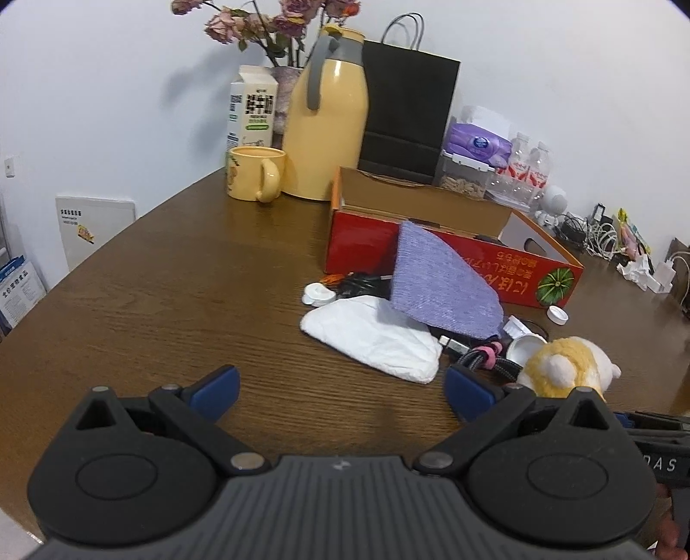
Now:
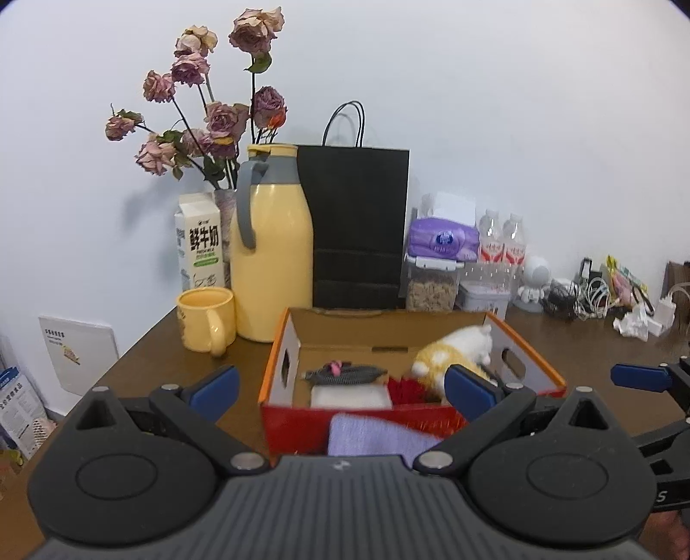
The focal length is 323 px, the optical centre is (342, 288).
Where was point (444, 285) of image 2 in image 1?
[474, 185]
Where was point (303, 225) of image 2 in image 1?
[361, 102]
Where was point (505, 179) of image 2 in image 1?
[538, 111]
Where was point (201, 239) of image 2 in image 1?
[256, 105]
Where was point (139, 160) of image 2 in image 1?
[210, 26]
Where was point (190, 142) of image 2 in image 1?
[256, 22]
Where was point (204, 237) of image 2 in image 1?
[259, 104]
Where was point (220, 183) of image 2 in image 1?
[279, 61]
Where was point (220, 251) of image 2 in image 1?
[271, 119]
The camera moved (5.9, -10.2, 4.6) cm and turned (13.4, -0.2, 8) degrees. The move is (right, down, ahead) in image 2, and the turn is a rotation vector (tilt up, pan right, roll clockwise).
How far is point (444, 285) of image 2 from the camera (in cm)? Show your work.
Match in image 1: (474, 185)
Lens distortion: too large to triangulate
Depth ≈ 61.0 cm
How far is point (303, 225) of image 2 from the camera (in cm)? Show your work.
Match in image 1: (361, 102)
Lens distortion: too large to triangulate
Depth ≈ 49.6 cm
